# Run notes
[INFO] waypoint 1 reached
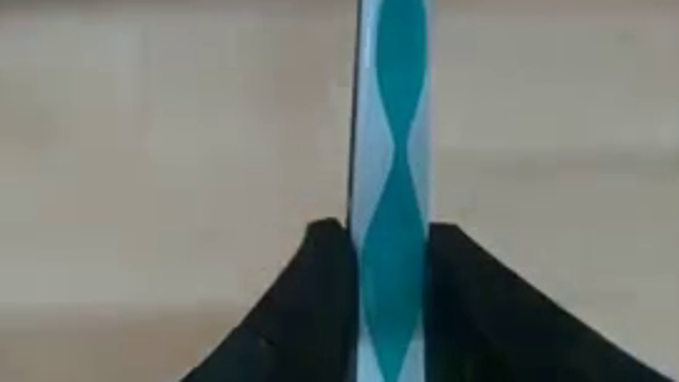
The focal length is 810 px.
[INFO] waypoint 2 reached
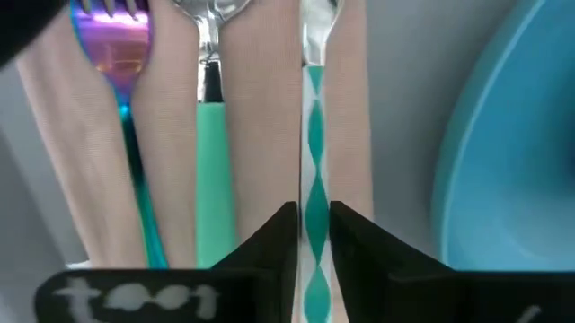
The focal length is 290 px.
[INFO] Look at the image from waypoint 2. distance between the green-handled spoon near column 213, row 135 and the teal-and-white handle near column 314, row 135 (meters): 0.04
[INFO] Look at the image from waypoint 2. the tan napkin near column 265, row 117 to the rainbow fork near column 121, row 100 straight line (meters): 0.06
